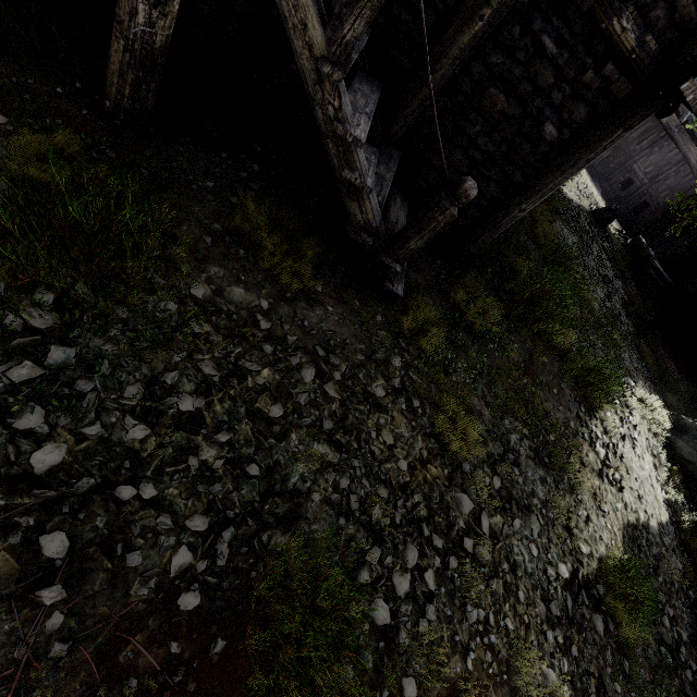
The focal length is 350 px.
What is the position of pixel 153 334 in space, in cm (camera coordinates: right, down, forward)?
(-166, -12, 296)

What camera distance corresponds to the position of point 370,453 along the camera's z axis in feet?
12.6

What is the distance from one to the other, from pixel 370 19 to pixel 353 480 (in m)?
4.16

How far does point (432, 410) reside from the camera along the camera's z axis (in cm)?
478

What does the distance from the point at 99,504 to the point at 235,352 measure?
5.17ft

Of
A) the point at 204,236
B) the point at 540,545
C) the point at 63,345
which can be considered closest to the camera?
the point at 63,345

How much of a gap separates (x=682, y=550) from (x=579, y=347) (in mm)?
4826

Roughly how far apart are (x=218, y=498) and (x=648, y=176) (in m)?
37.9

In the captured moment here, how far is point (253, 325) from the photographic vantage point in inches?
144

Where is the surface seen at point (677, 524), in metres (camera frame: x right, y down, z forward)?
(7.45, 3.98, 7.88)

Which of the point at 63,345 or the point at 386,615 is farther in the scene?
the point at 386,615

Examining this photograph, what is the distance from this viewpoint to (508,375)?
19.4 ft

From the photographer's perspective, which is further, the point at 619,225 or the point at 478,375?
the point at 619,225

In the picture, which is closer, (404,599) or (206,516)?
(206,516)

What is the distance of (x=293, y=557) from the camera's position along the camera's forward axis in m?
2.89

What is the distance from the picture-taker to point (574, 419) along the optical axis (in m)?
6.58

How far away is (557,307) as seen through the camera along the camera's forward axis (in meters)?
6.86

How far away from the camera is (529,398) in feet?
20.5

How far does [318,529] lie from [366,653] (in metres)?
1.04

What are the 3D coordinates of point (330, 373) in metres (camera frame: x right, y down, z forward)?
(-0.21, 0.28, 4.00)

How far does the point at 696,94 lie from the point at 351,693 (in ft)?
23.3

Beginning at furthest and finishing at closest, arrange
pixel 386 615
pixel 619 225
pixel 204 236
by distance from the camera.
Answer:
pixel 619 225, pixel 204 236, pixel 386 615

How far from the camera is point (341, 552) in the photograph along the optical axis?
3.05m
